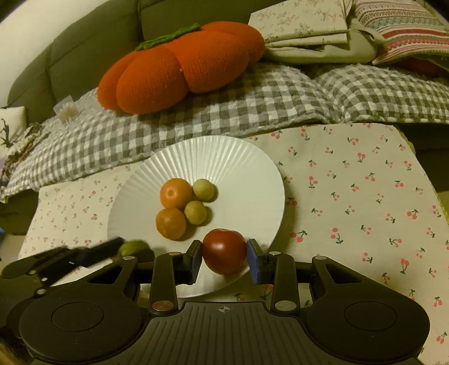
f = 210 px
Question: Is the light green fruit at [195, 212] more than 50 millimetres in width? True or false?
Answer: false

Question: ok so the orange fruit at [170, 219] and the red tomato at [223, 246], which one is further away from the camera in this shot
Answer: the orange fruit

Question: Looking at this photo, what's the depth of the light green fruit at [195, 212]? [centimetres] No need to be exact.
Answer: approx. 23 centimetres

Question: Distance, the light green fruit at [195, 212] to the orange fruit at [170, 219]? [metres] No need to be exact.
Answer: approx. 0.03 metres

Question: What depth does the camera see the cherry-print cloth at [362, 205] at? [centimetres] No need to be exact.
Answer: approx. 21 centimetres

